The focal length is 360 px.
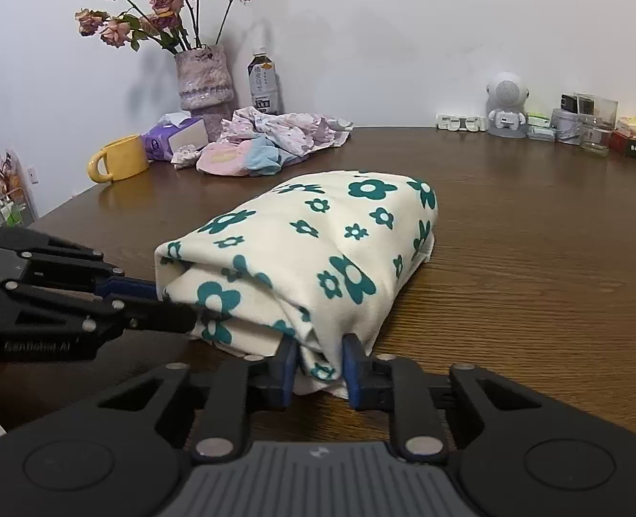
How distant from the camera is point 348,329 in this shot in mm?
145

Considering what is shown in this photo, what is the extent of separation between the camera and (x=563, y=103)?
57.2 centimetres

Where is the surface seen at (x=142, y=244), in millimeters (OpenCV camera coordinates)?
(-193, -16, 364)

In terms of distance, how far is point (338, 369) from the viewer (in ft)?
0.439

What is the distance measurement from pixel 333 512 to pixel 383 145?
0.607m

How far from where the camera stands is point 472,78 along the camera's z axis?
2.107ft

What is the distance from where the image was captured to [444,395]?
0.275ft

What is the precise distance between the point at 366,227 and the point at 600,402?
160mm

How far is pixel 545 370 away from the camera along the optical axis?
0.163 m

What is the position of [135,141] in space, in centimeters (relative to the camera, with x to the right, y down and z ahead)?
(-37.9, -24.1, 64.9)

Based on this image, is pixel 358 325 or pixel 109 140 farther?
pixel 109 140

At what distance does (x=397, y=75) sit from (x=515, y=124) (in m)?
0.272

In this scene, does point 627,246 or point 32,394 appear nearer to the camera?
point 32,394

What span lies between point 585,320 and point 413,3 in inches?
27.92

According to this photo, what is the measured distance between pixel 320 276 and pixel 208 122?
753 millimetres

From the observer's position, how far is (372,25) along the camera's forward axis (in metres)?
0.653

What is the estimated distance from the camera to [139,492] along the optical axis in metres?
0.041

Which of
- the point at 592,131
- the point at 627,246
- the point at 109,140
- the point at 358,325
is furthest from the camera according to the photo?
the point at 109,140

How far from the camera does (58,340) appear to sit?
0.135m

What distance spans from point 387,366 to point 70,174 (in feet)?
5.254

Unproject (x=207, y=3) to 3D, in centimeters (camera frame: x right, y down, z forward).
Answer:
(-28.7, -65.4, 72.3)

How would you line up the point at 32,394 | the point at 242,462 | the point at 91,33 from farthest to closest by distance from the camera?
the point at 91,33
the point at 32,394
the point at 242,462

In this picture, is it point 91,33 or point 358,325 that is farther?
point 91,33
